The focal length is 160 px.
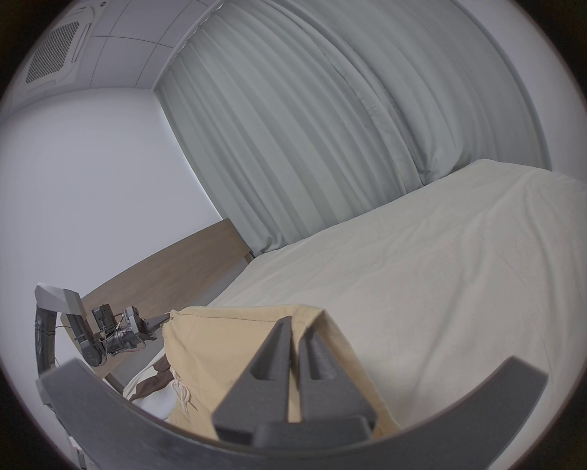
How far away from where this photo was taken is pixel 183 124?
3.872 feet

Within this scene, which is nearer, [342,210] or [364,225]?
[364,225]

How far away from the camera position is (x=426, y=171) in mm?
768

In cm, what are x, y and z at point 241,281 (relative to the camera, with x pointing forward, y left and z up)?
(105.1, 35.9, -31.4)

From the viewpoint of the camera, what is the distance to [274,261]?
109.2 centimetres

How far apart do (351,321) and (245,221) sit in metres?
1.242

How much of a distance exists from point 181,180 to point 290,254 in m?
1.212

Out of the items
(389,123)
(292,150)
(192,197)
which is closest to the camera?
(389,123)

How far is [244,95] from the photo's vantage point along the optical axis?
3.167 ft

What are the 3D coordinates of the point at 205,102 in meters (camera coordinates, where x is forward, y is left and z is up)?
(1.040, 0.779, 1.187)

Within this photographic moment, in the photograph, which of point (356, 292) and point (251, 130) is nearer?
point (356, 292)

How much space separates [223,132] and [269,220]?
85.2 cm

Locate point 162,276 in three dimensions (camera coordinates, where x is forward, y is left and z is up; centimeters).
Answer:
(83.3, 84.3, -26.4)

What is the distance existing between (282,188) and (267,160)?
0.784ft

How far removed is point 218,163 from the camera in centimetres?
123.4

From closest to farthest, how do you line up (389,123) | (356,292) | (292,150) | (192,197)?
(356,292)
(389,123)
(292,150)
(192,197)

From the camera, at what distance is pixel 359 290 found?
39.8 centimetres

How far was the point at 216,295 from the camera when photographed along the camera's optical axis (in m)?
1.087

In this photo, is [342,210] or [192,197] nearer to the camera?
[342,210]

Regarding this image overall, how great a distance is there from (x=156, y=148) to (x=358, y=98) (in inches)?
67.94

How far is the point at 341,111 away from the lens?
818 millimetres

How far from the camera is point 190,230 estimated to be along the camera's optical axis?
117.6 centimetres

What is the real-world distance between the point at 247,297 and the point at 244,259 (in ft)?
2.327
